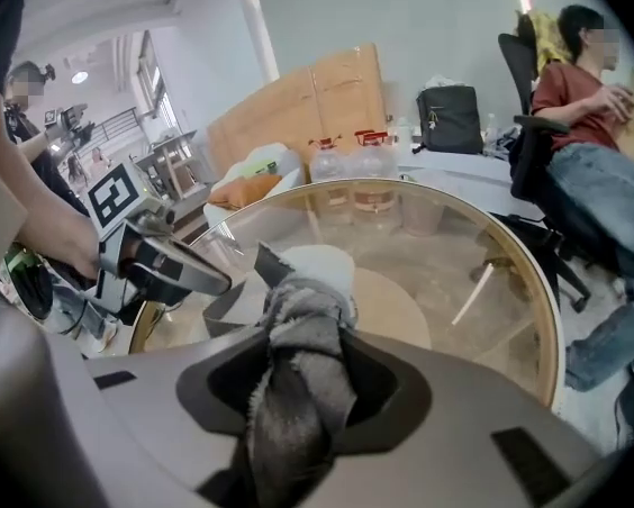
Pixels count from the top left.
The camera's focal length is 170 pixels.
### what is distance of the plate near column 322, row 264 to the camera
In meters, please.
0.120 m

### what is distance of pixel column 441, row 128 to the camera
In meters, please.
0.761 m

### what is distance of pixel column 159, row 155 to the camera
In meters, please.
1.531 m

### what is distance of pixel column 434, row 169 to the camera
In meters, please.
0.880 m

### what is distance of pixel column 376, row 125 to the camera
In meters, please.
0.870 m

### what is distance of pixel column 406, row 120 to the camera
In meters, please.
0.901 m

